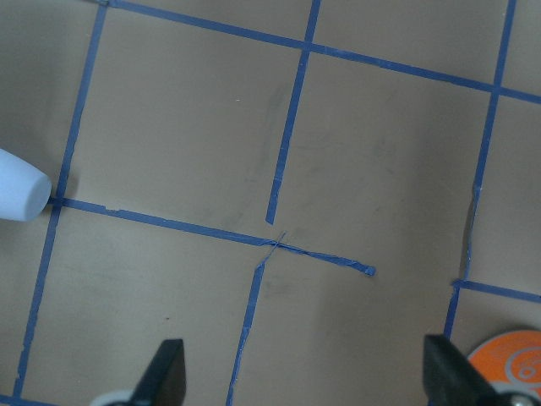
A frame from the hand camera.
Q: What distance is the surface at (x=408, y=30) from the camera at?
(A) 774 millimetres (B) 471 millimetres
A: (B) 471 millimetres
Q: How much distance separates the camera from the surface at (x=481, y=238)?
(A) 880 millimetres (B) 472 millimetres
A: (B) 472 millimetres
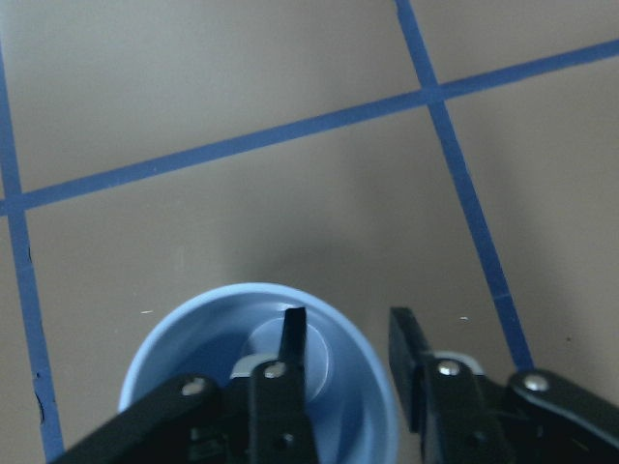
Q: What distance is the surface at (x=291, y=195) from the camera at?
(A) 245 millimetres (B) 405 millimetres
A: (A) 245 millimetres
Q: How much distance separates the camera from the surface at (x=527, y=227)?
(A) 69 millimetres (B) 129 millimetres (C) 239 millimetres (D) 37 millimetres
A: (C) 239 millimetres
